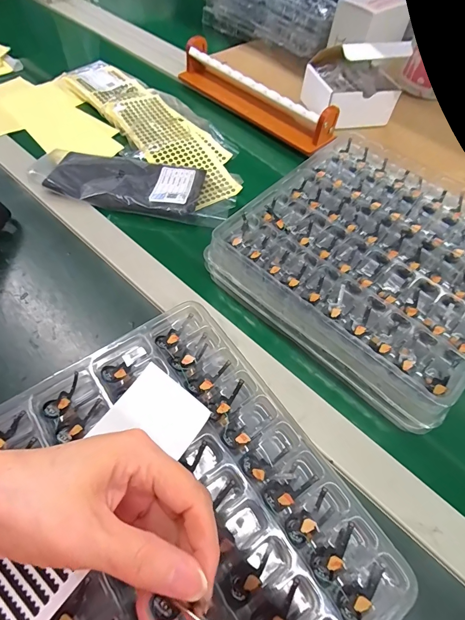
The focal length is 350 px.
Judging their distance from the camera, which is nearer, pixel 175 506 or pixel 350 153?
pixel 175 506

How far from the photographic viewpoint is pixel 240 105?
0.610 metres

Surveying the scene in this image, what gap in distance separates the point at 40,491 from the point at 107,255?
0.289 metres

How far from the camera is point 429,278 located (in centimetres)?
33.4

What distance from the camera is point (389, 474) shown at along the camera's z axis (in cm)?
28.8

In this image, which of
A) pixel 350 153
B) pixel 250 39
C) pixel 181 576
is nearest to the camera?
pixel 181 576

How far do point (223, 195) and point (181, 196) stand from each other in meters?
0.063

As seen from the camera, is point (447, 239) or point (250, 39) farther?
point (250, 39)

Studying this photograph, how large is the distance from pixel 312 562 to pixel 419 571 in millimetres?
96

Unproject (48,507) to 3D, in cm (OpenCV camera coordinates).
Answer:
(-8.1, 8.6, 15.3)

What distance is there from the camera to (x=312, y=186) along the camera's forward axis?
0.397 metres

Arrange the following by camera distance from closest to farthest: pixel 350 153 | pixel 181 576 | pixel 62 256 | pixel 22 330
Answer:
pixel 181 576 → pixel 22 330 → pixel 62 256 → pixel 350 153

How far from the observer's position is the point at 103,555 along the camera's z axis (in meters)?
0.149

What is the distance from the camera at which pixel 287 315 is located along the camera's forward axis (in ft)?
1.068

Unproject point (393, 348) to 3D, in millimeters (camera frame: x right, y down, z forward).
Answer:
(135, 33, 295)

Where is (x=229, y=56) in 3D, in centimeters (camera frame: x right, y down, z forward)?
(-0.6, -50.3, 69.5)

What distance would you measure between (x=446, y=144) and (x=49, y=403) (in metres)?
0.668

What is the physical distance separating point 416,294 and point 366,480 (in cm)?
16.9

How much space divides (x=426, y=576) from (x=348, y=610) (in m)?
0.083

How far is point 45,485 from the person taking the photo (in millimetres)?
158

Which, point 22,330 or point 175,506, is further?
point 22,330

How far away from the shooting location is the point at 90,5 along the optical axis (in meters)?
0.818

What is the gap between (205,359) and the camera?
0.291 metres
